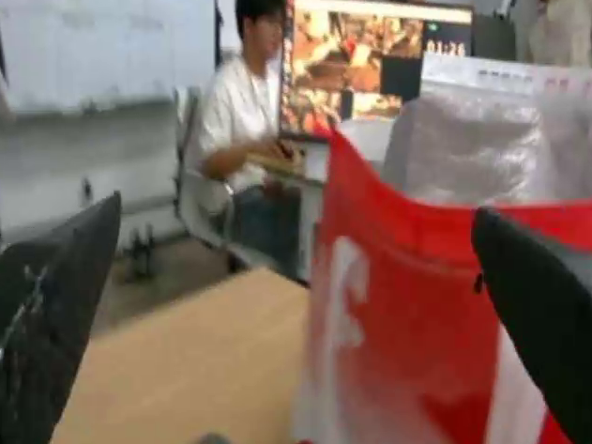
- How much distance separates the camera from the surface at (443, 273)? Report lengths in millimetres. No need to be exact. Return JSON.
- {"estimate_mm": 214}
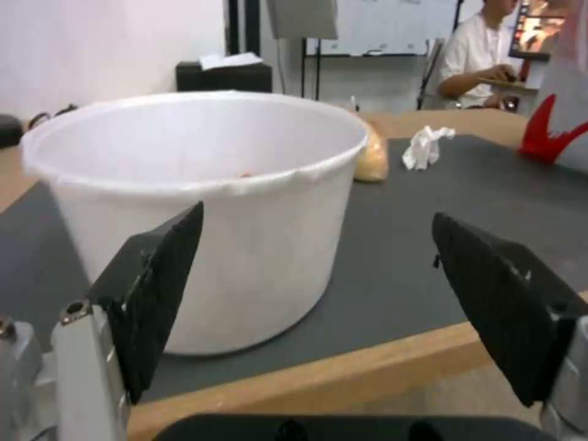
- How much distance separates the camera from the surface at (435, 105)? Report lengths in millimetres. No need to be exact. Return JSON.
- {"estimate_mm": 2133}
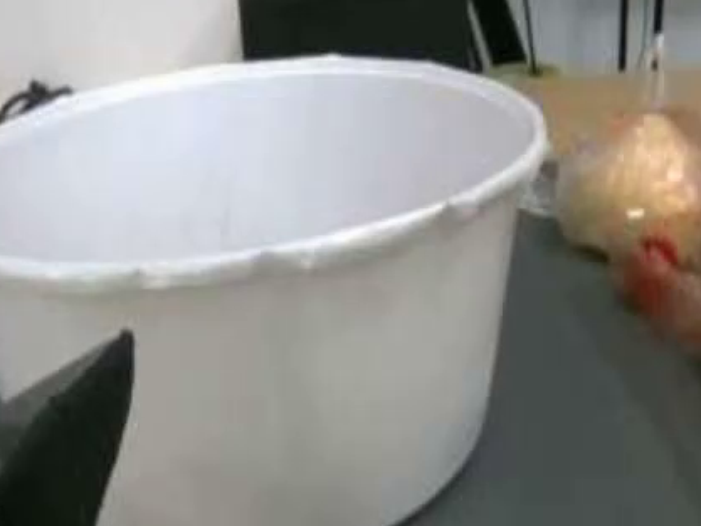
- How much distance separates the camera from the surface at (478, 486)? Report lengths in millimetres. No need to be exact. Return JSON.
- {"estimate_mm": 313}
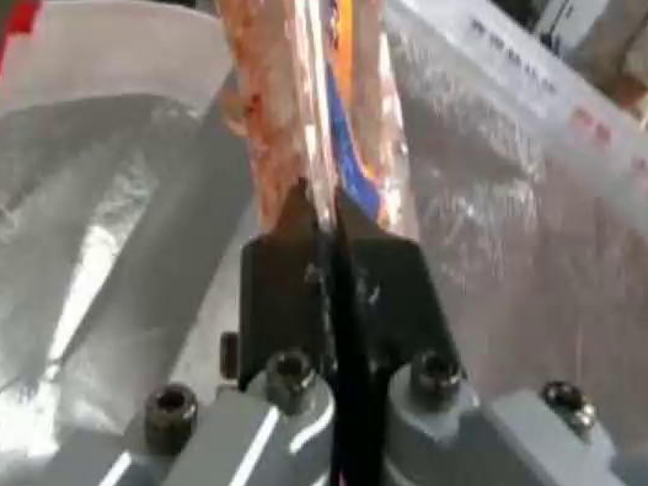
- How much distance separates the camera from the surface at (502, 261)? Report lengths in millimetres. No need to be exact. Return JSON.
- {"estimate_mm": 301}
